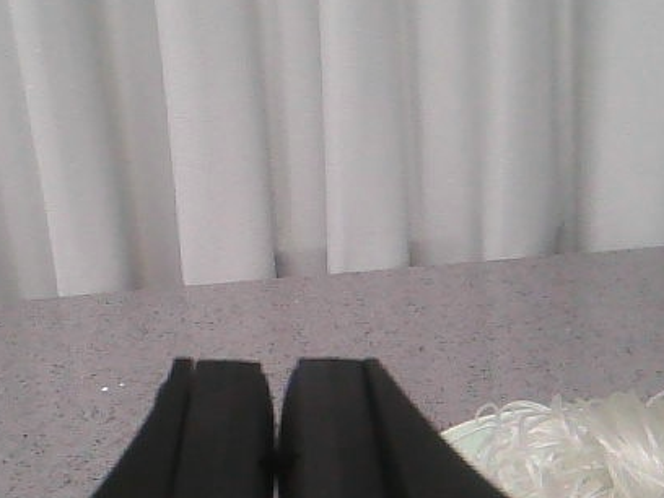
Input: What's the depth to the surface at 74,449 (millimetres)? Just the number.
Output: 472
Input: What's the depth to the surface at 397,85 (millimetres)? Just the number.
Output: 691
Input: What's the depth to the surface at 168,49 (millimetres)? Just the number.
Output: 643
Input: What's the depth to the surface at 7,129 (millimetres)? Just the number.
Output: 702
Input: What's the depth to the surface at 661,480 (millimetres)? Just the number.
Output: 314
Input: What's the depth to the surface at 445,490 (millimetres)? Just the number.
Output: 81
